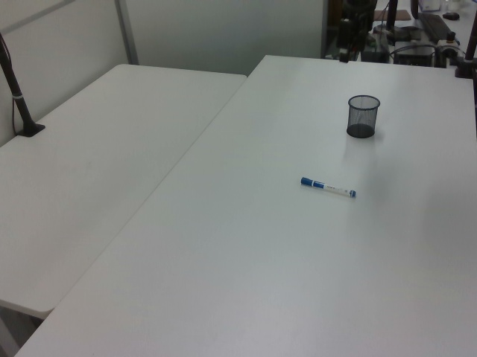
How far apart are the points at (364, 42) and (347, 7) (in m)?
0.129
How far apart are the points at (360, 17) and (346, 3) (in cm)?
4.9
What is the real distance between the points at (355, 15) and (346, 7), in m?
0.027
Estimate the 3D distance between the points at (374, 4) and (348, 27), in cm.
8.1
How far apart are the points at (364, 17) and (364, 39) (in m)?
0.069
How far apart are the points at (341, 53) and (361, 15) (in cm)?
9.3
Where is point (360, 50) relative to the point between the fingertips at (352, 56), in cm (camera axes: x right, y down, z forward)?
2.7, -2.2, 2.6
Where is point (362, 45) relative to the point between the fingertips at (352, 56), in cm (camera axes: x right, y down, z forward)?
3.0, -3.0, 1.7
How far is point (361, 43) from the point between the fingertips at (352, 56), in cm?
4.7
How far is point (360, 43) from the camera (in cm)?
112.7
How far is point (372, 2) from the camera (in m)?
1.004
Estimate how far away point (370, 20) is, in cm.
109.9
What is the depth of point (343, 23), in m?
1.011
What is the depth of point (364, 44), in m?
1.123
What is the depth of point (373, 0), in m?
1.005
